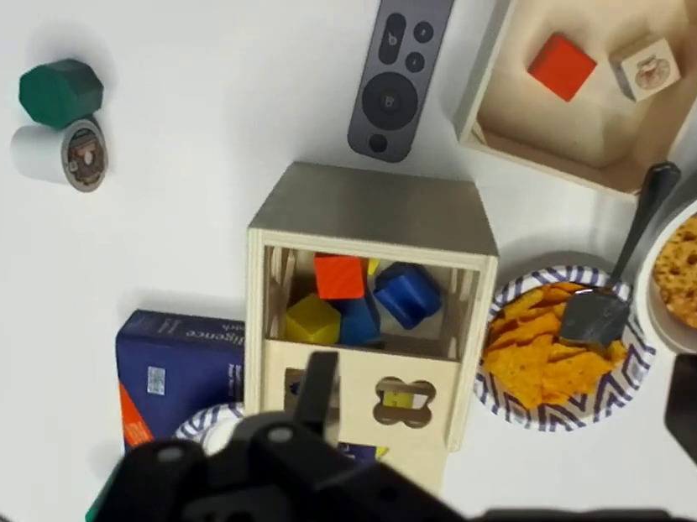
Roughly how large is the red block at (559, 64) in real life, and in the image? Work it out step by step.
Physical span: about 3.5 cm
Opposite edges: (540, 50), (583, 83)
Span in pixels = sqrt((583 - 540)^2 + (83 - 50)^2) = 54 px
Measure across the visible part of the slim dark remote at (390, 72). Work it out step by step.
Physical span: about 4.5 cm
Opposite edges: (365, 65), (429, 83)
Span in pixels = sqrt((429 - 365)^2 + (83 - 65)^2) = 66 px
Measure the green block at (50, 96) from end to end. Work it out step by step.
Physical span: about 5.3 cm
Opposite edges: (25, 110), (95, 74)
Span in pixels = sqrt((95 - 25)^2 + (110 - 74)^2) = 79 px
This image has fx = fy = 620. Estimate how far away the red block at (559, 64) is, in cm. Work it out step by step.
Distance = focal length * physical span / span in pixels = 620 * 3.5 / 54 = 40.2 cm
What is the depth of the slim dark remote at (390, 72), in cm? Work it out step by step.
Distance = focal length * physical span / span in pixels = 620 * 4.5 / 66 = 42.3 cm
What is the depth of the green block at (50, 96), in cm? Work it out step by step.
Distance = focal length * physical span / span in pixels = 620 * 5.3 / 79 = 41.6 cm
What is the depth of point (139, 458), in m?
0.106
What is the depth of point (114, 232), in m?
0.491
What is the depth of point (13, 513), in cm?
63.8
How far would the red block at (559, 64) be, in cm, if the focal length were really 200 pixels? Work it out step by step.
Distance = focal length * physical span / span in pixels = 200 * 3.5 / 54 = 13.0 cm
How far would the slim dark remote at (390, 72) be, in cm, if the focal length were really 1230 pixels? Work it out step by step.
Distance = focal length * physical span / span in pixels = 1230 * 4.5 / 66 = 83.9 cm
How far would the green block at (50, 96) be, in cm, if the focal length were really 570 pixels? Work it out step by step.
Distance = focal length * physical span / span in pixels = 570 * 5.3 / 79 = 38.2 cm
